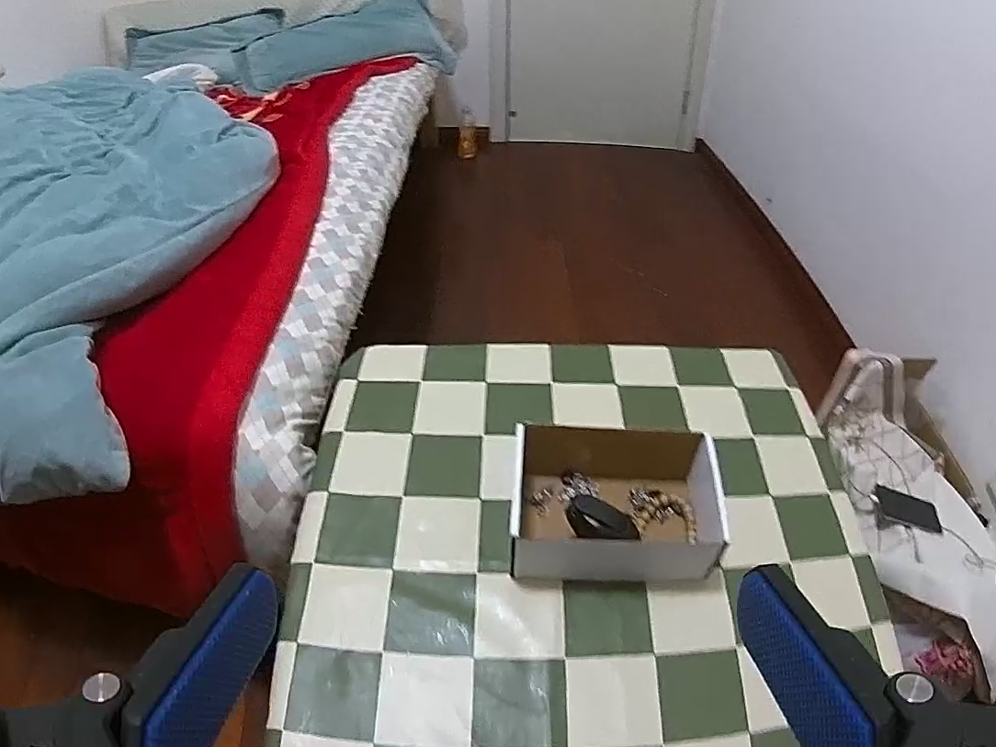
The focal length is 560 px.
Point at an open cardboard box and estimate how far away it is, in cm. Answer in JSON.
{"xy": [618, 566], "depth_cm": 46.1}
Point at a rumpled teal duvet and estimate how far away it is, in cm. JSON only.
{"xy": [39, 256], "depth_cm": 53.1}
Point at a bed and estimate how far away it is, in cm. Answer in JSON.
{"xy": [334, 256], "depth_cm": 83.5}
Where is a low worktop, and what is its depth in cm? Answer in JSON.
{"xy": [555, 679], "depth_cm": 41.8}
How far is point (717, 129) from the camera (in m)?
2.11
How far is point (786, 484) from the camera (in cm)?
55.2
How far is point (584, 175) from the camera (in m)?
2.12
